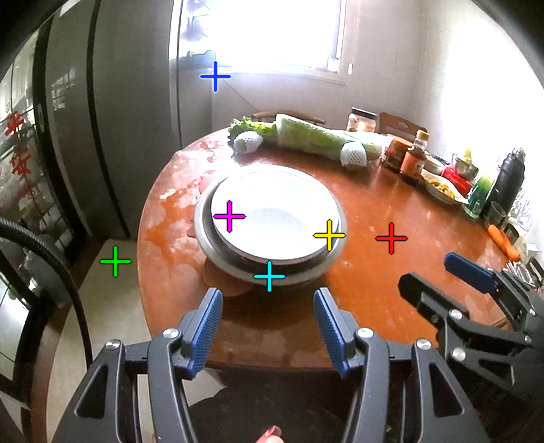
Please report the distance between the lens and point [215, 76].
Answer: 106.9 cm
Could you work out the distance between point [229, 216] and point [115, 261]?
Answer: 130.2 cm
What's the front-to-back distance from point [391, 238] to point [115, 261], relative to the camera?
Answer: 78.2 cm
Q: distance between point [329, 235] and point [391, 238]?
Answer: 18.3 cm
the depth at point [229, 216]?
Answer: 19.1 cm
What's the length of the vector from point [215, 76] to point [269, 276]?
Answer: 149.1 cm
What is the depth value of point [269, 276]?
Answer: 15.5 cm
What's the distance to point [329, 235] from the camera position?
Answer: 16.2 cm
